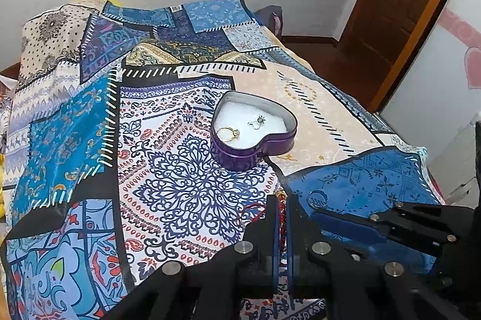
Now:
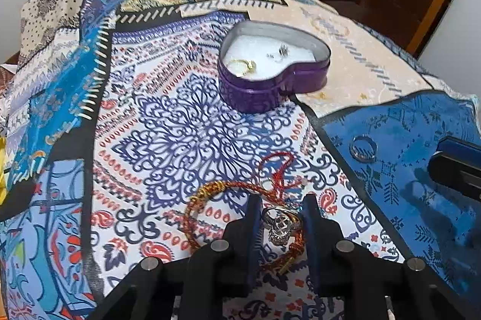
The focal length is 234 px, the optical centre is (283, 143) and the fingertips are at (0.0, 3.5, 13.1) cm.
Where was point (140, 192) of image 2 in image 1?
[159, 226]
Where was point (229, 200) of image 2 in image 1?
[223, 234]
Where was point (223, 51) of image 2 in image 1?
[213, 118]
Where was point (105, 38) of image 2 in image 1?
[114, 90]
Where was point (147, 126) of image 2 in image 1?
[157, 176]
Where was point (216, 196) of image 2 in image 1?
[214, 231]
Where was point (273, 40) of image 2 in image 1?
[253, 108]
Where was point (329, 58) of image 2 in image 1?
[296, 127]
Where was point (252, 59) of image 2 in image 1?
[236, 127]
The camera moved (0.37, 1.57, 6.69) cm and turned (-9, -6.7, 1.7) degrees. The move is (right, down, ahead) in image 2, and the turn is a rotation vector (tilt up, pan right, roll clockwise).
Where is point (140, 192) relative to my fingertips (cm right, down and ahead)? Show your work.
Same point in image 1: (159, 226)
Lens distortion: significant, but it mostly cancels in the depth
With the camera's turn undone = (159, 226) rotated by (9, 6.7, -1.7) degrees = (198, 186)
Parallax in x = 198 - 140 = 58 px
Pixels from centre = 198 - 283 = -85 px
Depth = (focal length · move right - pixels from centre · move ahead) / parallax = (234 · 0.37 - (-85) · 6.69) / 58 = (86.58 - (-568.65)) / 58 = 655.23 / 58 = 11.3 cm
Right of the camera ≈ -8.2 cm
Down from the camera ≈ 2.8 cm
Offset = (right, down, depth) - fingertips = (-8.2, 2.8, 11.3) - (0.0, 3.5, 13.1) = (-8.2, -0.7, -1.8) cm
Between the fingers? no
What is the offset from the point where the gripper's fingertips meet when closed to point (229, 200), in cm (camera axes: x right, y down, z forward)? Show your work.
Same point in image 1: (223, 234)
Lens distortion: too large to triangulate
Depth ≈ 12.5 cm
Right of the camera ≈ -3.0 cm
Down from the camera ≈ 3.2 cm
Offset = (right, down, depth) - fingertips = (-3.0, 3.2, 12.5) - (0.0, 3.5, 13.1) = (-3.0, -0.3, -0.6) cm
Between the fingers? maybe
